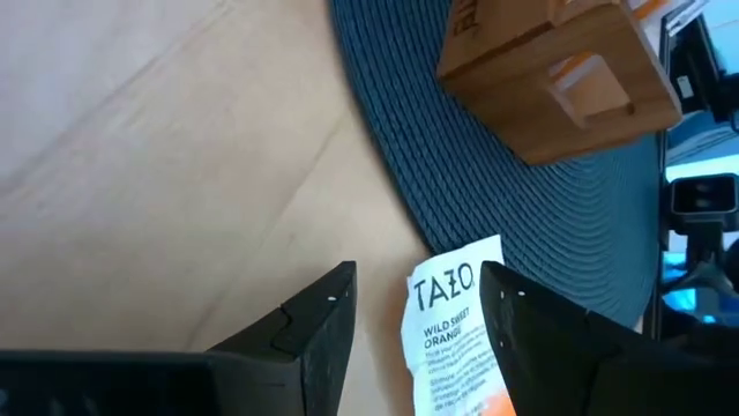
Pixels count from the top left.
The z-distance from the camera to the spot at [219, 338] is 8.6 centimeters.
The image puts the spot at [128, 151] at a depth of 7.8 centimeters.
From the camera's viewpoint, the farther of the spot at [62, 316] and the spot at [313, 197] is the spot at [313, 197].
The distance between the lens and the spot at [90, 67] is 7.6 centimeters.
